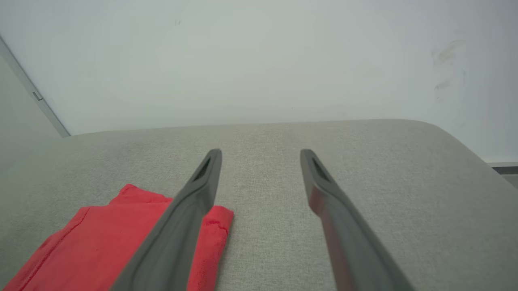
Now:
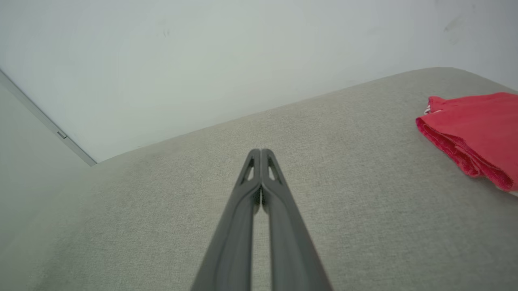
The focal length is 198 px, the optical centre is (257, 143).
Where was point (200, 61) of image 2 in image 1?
[205, 58]
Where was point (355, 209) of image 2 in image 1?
hidden
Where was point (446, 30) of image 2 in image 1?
[436, 88]
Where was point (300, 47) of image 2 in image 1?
[305, 70]
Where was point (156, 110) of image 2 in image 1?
[147, 94]
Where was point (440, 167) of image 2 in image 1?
[412, 222]
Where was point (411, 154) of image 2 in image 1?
[389, 204]
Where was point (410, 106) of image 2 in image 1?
[395, 156]
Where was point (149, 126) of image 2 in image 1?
[136, 109]
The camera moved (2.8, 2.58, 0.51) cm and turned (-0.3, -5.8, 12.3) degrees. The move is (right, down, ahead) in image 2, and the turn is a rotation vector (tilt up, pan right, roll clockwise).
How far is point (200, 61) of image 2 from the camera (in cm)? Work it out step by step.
In image 1: (205, 58)
Lens distortion: small
Corrected for the turn = (205, 58) rotated by (0.3, 5.8, -12.3) degrees = (209, 70)
Parallax in x = 209 - 200 = 9 px, too small to triangulate
Estimated depth ≈ 60.1 cm
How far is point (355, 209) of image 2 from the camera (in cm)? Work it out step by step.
In image 1: hidden, so can't triangulate
Estimated depth ≈ 21.4 cm
